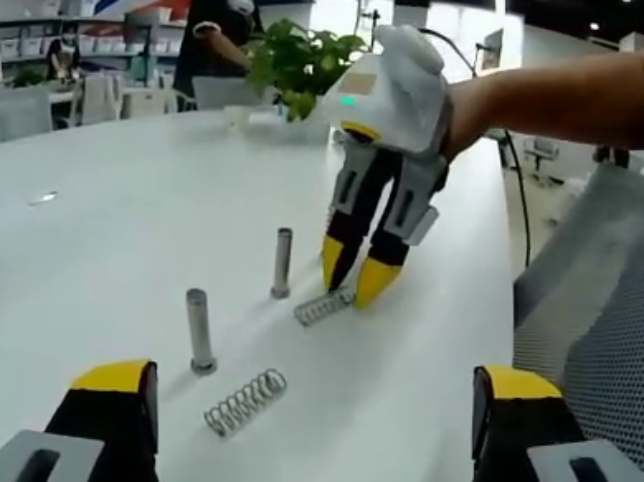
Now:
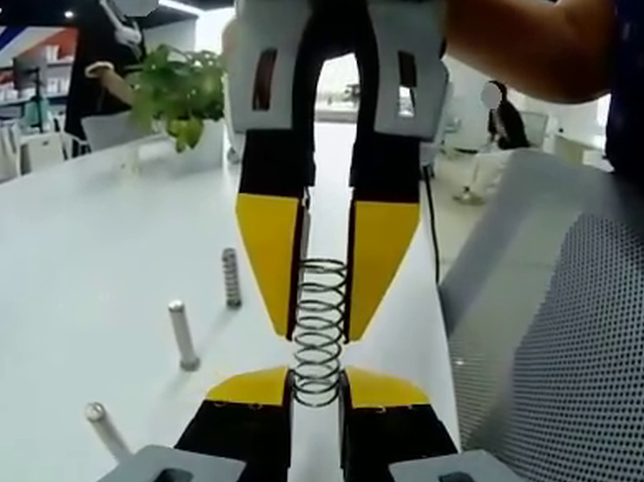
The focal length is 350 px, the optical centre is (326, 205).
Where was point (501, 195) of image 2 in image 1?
[584, 205]
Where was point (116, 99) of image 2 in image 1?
[229, 63]
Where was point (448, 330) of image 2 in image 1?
[517, 320]
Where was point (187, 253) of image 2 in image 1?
[288, 207]
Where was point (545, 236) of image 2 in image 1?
[616, 245]
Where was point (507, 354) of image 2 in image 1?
[564, 345]
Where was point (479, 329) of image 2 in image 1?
[543, 322]
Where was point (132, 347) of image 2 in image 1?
[226, 271]
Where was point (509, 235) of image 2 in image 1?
[585, 241]
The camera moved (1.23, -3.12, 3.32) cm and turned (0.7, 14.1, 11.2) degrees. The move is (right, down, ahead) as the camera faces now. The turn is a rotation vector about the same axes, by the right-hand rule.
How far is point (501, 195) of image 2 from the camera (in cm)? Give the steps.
Same point in image 1: (584, 205)
Lens distortion: too large to triangulate
Depth ≈ 31.1 cm
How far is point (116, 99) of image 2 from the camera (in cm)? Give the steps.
Same point in image 1: (229, 63)
Lens distortion: too large to triangulate
Depth ≈ 116.7 cm
